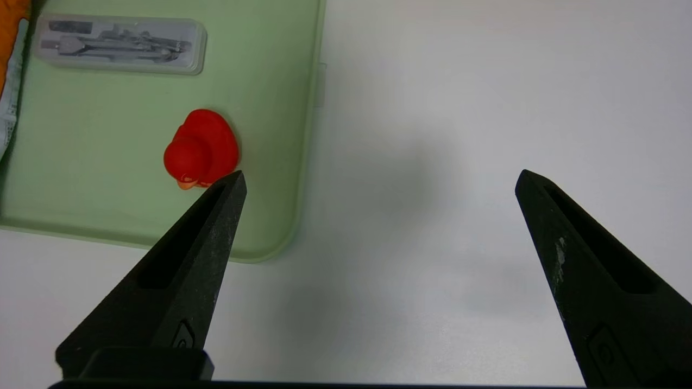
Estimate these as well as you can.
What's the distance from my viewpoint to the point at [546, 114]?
That's 0.219 meters.
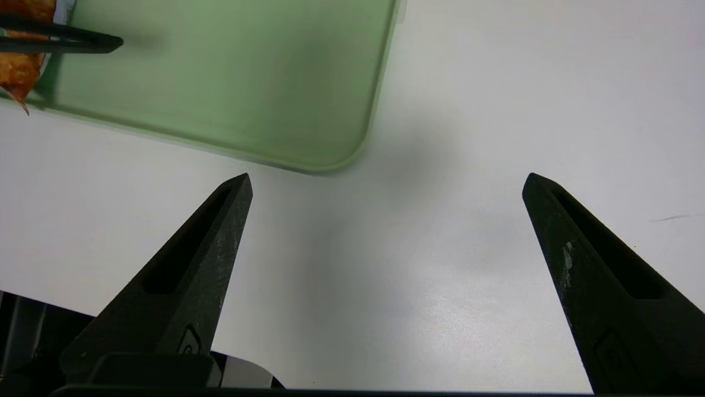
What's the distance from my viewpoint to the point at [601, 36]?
That's 0.224 meters.
